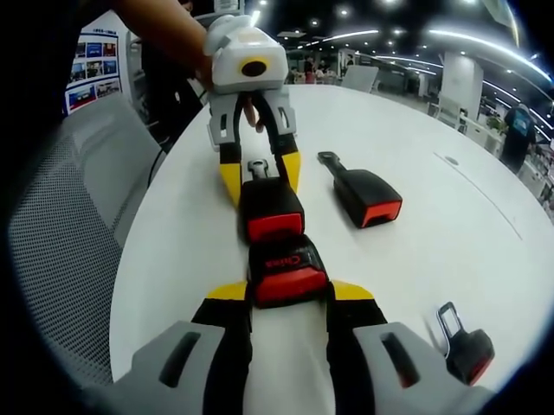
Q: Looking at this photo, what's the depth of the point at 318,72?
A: ~4163 mm
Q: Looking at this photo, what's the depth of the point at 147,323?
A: ~97 mm
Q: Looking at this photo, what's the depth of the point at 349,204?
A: ~179 mm
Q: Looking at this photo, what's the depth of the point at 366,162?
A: ~279 mm
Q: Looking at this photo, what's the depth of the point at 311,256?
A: ~117 mm
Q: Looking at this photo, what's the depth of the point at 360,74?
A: ~1208 mm
